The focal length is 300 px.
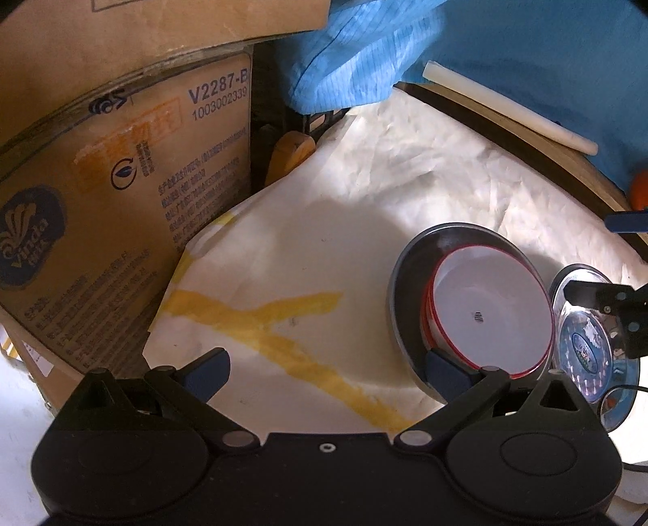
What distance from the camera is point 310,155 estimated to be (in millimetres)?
243

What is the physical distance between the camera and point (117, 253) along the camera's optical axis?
5.16 inches

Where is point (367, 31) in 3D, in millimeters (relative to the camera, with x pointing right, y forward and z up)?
(25, 159, 169)

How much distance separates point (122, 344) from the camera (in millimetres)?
161

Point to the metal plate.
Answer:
(587, 356)

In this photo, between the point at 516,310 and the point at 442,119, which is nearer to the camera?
the point at 516,310

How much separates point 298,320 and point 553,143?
1.071 feet

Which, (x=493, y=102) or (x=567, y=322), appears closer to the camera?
(x=567, y=322)

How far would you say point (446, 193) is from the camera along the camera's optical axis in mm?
269

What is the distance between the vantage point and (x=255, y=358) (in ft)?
0.58

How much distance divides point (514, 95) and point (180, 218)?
1.193 ft

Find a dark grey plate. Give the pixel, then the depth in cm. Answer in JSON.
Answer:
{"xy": [409, 291], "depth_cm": 16.9}

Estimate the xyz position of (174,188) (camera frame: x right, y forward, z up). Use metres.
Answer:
(-0.090, 0.153, 0.050)

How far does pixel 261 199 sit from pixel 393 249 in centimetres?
10.6

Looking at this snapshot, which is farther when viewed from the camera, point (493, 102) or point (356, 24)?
point (493, 102)

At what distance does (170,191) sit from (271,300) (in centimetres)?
9.2

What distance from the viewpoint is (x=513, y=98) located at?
261 millimetres

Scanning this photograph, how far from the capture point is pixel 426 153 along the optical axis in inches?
11.70

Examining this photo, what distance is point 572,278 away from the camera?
0.21 meters
